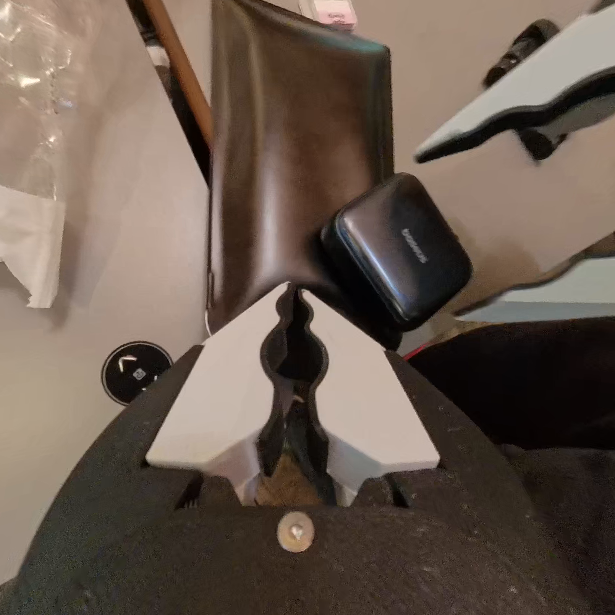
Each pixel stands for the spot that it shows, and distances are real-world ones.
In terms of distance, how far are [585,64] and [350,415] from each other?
0.135m

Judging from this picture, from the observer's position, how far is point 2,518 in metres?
0.135

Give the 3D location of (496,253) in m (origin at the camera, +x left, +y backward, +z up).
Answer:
(-0.145, -0.241, 0.041)

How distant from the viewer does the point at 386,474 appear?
0.203 feet

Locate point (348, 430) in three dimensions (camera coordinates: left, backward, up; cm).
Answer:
(-1.0, -7.0, -2.9)

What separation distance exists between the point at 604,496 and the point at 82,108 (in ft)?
1.255

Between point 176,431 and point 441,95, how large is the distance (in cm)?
28.4

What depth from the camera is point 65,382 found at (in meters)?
0.150

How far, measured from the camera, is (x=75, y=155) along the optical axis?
163 millimetres

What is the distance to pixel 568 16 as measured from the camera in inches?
12.14

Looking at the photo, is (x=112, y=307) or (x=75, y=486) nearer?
(x=75, y=486)

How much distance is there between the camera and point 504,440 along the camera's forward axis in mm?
327

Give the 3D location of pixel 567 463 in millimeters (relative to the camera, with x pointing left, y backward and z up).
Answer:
(-188, -222, -114)

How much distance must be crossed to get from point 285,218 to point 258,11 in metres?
0.120

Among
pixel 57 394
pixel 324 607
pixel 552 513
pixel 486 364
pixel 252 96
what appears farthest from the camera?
pixel 486 364

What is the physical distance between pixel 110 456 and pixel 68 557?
0.71 inches

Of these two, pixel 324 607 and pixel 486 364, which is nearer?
pixel 324 607

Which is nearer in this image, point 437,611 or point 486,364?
point 437,611

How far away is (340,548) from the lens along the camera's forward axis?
47mm

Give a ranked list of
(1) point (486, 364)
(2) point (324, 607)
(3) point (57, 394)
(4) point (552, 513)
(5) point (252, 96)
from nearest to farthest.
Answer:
(2) point (324, 607)
(3) point (57, 394)
(5) point (252, 96)
(4) point (552, 513)
(1) point (486, 364)

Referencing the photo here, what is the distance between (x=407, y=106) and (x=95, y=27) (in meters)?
0.194

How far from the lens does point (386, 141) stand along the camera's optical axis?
0.201 metres

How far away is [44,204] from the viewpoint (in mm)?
123
